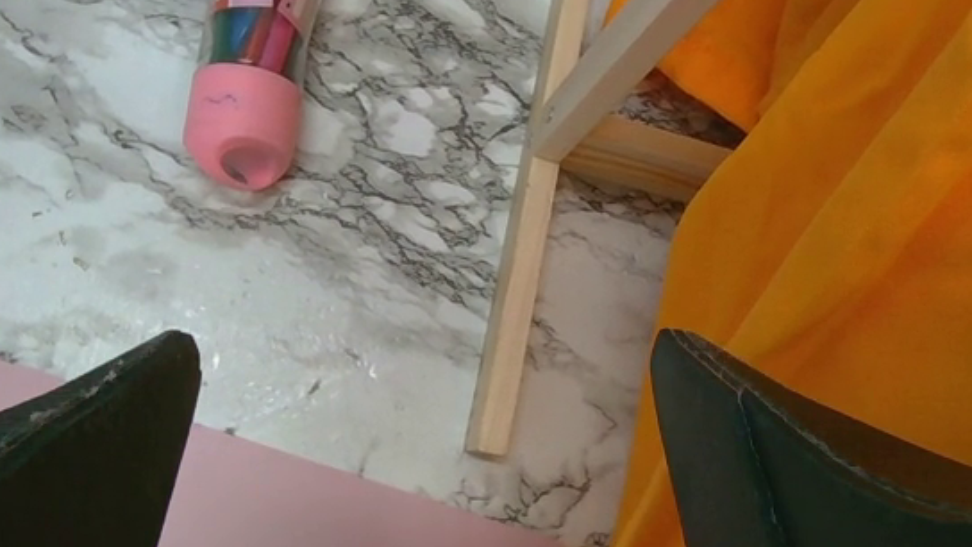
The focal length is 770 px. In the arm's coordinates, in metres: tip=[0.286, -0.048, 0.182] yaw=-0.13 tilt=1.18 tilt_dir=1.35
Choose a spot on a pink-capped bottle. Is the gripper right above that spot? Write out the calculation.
Pink-capped bottle: at (259, 16)
Where the gripper would land: (348, 418)
Error right in the image ≈ -0.044 m
Error up in the image ≈ 0.146 m
Image right, in the arm's axes = (cos(yaw), sin(yaw)) = (cos(-0.13), sin(-0.13)) = (0.992, -0.130)
Image up, in the arm's axes = (-sin(yaw), cos(yaw)) = (0.130, 0.992)
Move = error right · image right + error up · image up = -0.044 · (0.992, -0.130) + 0.146 · (0.130, 0.992) = (-0.025, 0.151) m
Target = tip + move = (0.286, -0.048) + (-0.025, 0.151) = (0.261, 0.103) m
Distance to move = √((-0.025)² + 0.151²) = 0.153 m
Lined up (within 0.02 m)? 0.153 ≥ 0.02, so no
